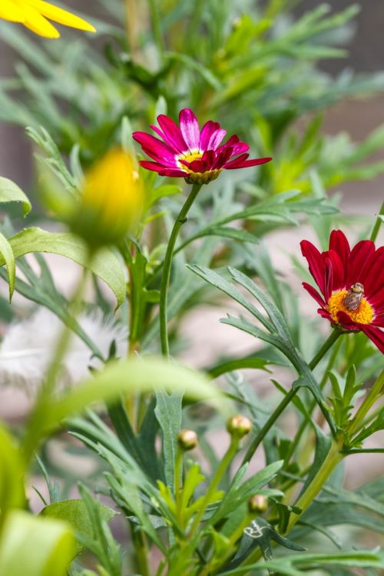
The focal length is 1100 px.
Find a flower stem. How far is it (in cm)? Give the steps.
Position in the image: (53, 372)
Endpoints: (25, 460), (90, 254)
Apparent span = √((90 - 25)² + (460 - 254)²) = 216 px
Physical span ≈ 4.9 cm
Distance from the camera = focal length · physical span / apparent span = 1100 · 4.9 / 216 = 25.0 cm
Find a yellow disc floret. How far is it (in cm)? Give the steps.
Position in the image: (354, 315)
Endpoints: (328, 302), (372, 316)
Apparent span = √((372 - 328)² + (316 - 302)²) = 46 px
Physical span ≈ 1.5 cm
Distance from the camera = focal length · physical span / apparent span = 1100 · 1.5 / 46 = 35.9 cm
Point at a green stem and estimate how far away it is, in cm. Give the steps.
Position in the image: (169, 266)
Endpoints: (163, 355), (193, 184)
Apparent span = √((193 - 163)² + (355 - 184)²) = 174 px
Physical span ≈ 5.6 cm
Distance from the camera = focal length · physical span / apparent span = 1100 · 5.6 / 174 = 35.4 cm
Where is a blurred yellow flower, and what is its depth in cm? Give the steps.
Position in the image: (110, 200)
Endpoints: (95, 244), (124, 151)
Apparent span = √((124 - 95)² + (244 - 151)²) = 97 px
Physical span ≈ 2.1 cm
Distance from the camera = focal length · physical span / apparent span = 1100 · 2.1 / 97 = 23.8 cm
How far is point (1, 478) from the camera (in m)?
0.259
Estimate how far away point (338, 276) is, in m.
0.367
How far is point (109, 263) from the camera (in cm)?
37.2
